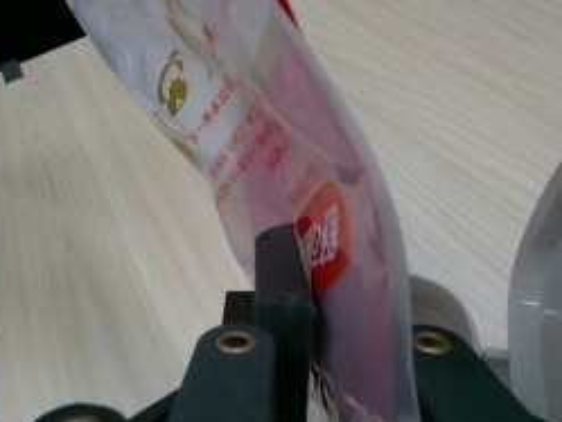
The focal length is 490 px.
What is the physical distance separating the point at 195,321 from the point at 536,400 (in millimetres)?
202

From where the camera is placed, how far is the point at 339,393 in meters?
0.088

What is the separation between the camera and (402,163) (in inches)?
14.18

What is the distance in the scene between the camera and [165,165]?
1.301 feet

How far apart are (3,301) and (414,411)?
0.337 meters

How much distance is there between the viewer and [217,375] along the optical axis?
6.8cm

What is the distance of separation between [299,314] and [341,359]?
1.1cm

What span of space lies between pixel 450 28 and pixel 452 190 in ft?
0.679

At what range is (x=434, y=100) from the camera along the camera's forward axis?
0.402 metres

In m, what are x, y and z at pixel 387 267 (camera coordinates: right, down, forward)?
(0.015, 0.008, 0.070)

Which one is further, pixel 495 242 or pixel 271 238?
pixel 495 242

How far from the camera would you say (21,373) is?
28.9cm

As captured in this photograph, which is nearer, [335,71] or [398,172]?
[398,172]

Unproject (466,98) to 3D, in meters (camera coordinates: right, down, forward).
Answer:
(0.146, -0.089, 0.397)

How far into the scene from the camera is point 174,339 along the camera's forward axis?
0.290 metres

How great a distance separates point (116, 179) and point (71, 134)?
3.61 inches

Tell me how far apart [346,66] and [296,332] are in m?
0.400

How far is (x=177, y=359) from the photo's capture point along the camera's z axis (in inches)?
11.04

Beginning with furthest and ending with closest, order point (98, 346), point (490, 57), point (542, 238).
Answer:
1. point (490, 57)
2. point (98, 346)
3. point (542, 238)

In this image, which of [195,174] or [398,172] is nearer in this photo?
[398,172]

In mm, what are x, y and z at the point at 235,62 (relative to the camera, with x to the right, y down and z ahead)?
(-11, -34, 115)

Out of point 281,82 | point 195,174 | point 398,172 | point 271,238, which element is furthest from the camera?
point 195,174

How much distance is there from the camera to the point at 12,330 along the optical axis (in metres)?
0.311
